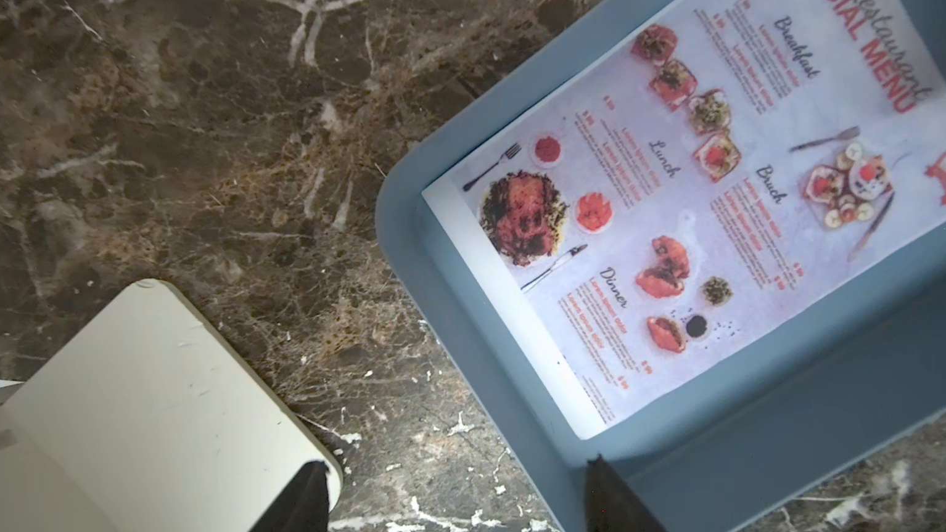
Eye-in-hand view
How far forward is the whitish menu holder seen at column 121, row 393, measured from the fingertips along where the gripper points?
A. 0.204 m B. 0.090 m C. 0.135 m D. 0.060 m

B. 0.090 m

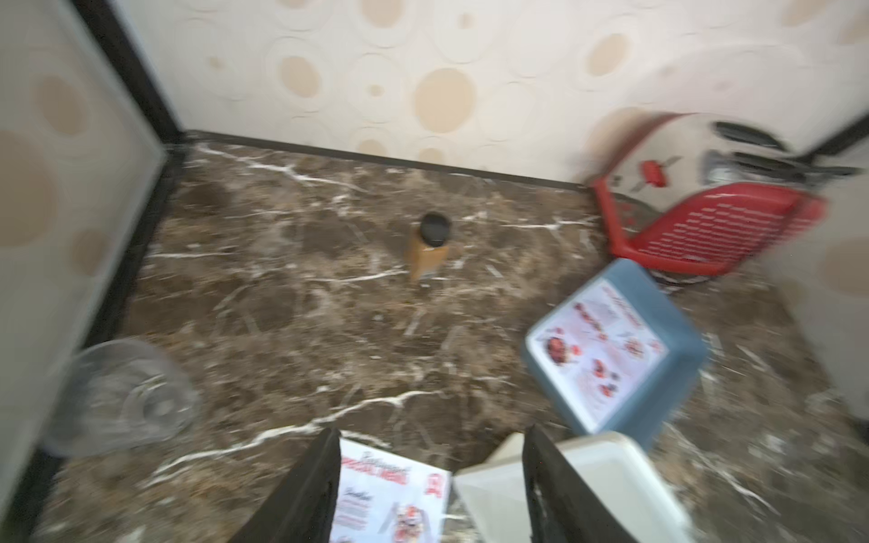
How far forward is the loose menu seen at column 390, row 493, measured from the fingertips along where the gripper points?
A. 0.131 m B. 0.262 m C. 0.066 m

A. 0.131 m

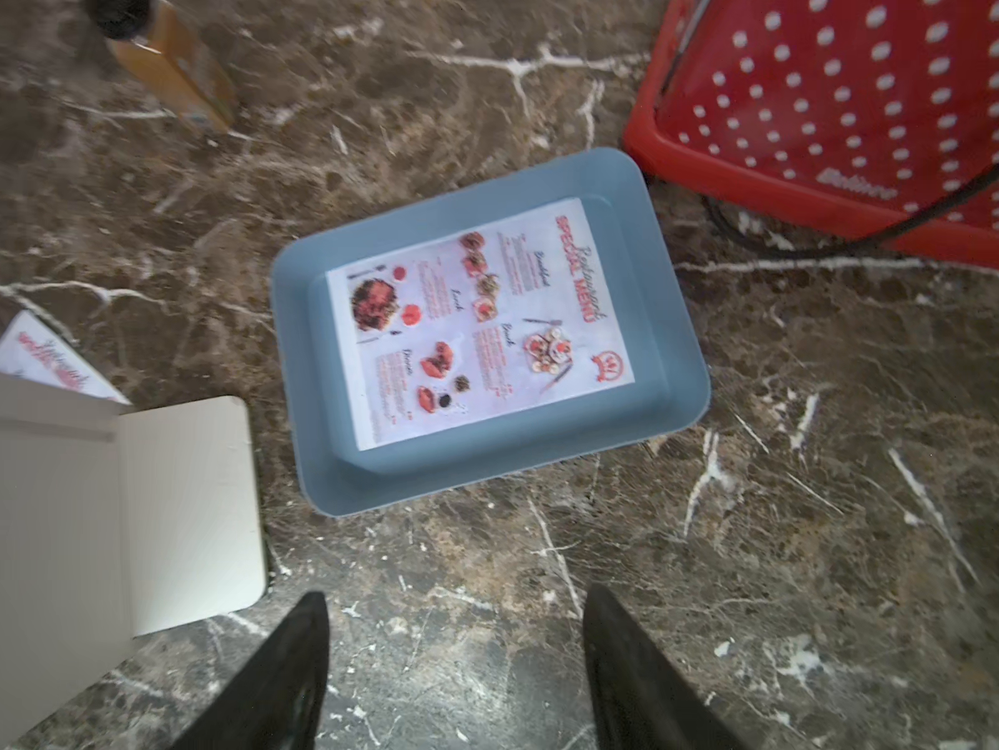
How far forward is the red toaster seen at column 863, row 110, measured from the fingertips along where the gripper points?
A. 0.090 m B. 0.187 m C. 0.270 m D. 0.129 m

B. 0.187 m

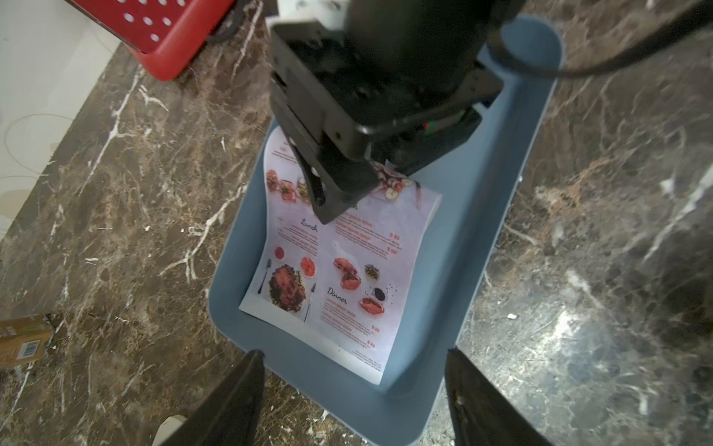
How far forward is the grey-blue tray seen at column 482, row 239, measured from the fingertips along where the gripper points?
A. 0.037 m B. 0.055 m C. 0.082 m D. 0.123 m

C. 0.082 m

